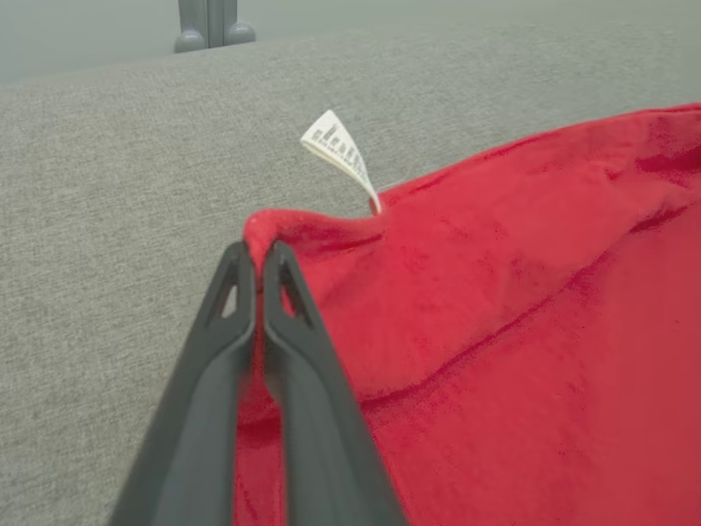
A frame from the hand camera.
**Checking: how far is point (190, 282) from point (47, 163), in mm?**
103 millimetres

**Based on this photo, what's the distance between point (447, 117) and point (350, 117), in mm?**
53 millimetres

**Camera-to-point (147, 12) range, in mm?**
519 millimetres

